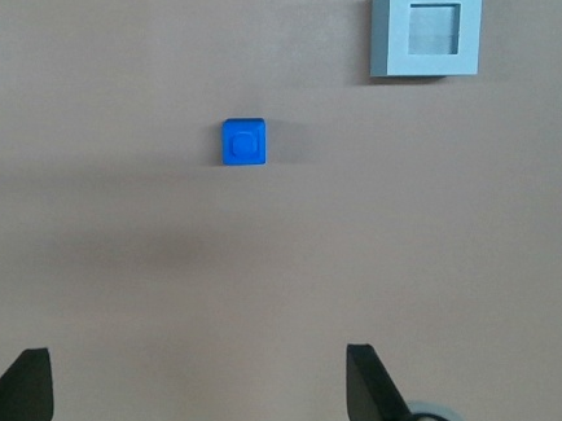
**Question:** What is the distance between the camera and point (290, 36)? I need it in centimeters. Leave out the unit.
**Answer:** 56.8

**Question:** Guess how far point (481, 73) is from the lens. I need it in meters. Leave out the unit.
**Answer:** 0.589

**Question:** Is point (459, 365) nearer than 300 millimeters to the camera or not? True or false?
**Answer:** false

